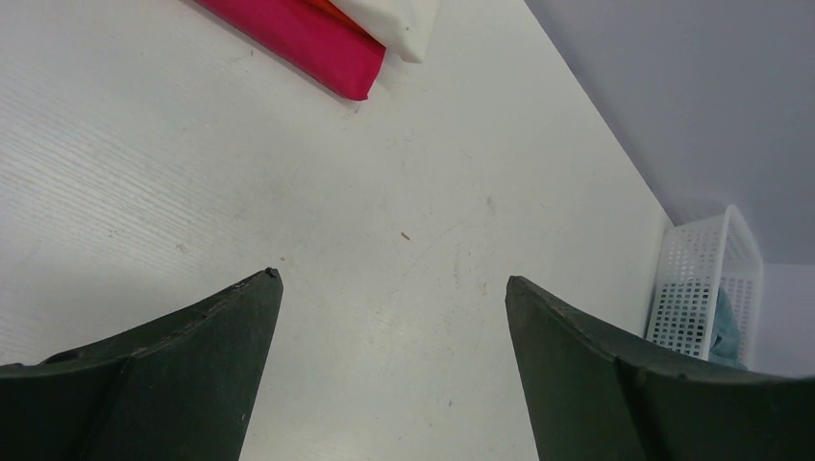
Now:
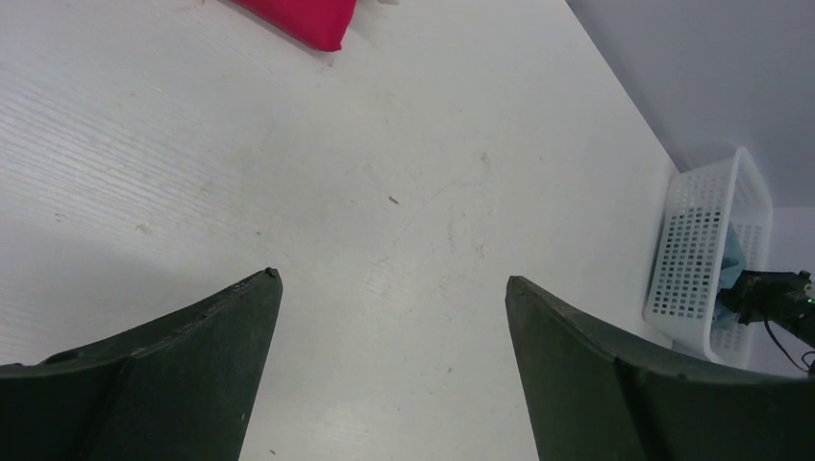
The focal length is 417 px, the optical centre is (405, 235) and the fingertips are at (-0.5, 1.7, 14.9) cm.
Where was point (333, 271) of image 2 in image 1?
[347, 298]
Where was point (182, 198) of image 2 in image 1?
[217, 222]
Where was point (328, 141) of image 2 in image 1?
[349, 179]
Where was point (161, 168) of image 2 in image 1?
[202, 195]
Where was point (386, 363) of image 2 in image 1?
[390, 391]
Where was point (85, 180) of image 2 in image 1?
[137, 201]
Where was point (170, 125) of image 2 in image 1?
[214, 157]
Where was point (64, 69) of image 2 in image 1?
[132, 106]
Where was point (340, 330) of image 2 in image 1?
[349, 355]
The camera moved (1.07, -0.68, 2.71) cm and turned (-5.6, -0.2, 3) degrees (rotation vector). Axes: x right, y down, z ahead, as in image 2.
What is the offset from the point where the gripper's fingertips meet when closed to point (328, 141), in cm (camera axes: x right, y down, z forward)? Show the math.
Same point in image 1: (349, 179)
Lens distortion: small
Without the rotation = (349, 179) rotated by (5.6, 0.2, -3) degrees = (346, 140)
Parallax in x = 346 - 328 = 18 px
Pixels from centre = 346 - 405 = -59 px
Depth = (focal length * move right - pixels from centre * move ahead) / parallax = (417 * 1.07 - (-59) * 2.71) / 18 = (446.19 - (-159.89)) / 18 = 606.08 / 18 = 33.7 cm
Right of the camera = (x - centre x) * depth / focal length = (328 - 405) * 33.7 / 417 = -6.2 cm
Down from the camera = (y - centre y) * depth / focal length = (141 - 235) * 33.7 / 417 = -7.6 cm
Offset = (right, down, depth) - fingertips = (-6.2, -7.6, 33.7) - (-0.5, 1.7, 14.9) = (-5.7, -9.3, 18.8) cm
Between the fingers? no
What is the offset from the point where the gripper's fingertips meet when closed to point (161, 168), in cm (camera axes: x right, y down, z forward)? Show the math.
Same point in image 1: (202, 195)
Lens distortion: small
Without the rotation = (202, 195) rotated by (5.6, 0.2, -3) degrees = (198, 164)
Parallax in x = 198 - 161 = 37 px
Pixels from centre = 198 - 405 = -207 px
Depth = (focal length * move right - pixels from centre * move ahead) / parallax = (417 * 1.07 - (-207) * 2.71) / 37 = (446.19 - (-560.97)) / 37 = 1007.16 / 37 = 27.2 cm
Right of the camera ≈ -16.0 cm
Down from the camera ≈ -4.5 cm
Offset = (right, down, depth) - fingertips = (-16.0, -4.5, 27.2) - (-0.5, 1.7, 14.9) = (-15.5, -6.2, 12.3) cm
Between the fingers? no
